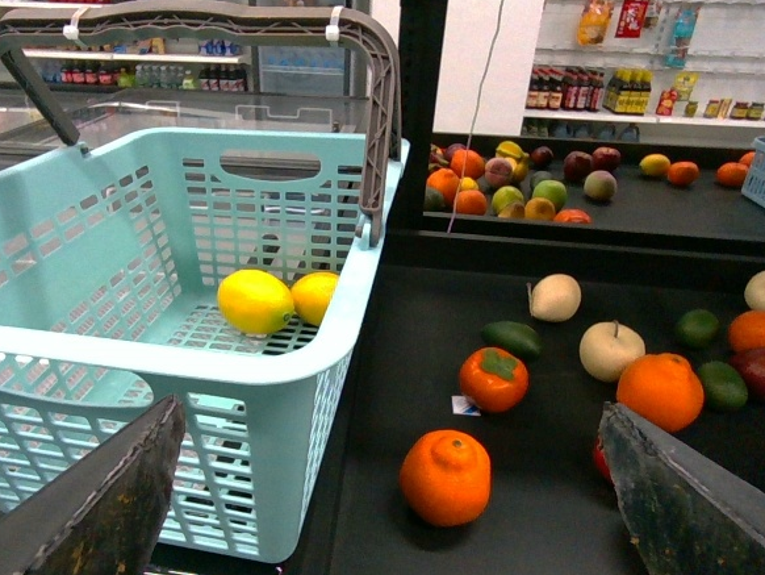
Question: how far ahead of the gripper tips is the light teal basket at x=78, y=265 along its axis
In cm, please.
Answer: 31.8 centimetres

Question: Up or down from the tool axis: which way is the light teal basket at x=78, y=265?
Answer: down

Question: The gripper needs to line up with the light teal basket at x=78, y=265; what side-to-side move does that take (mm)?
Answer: left: 232 millimetres

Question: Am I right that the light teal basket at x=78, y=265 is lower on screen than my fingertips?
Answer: no

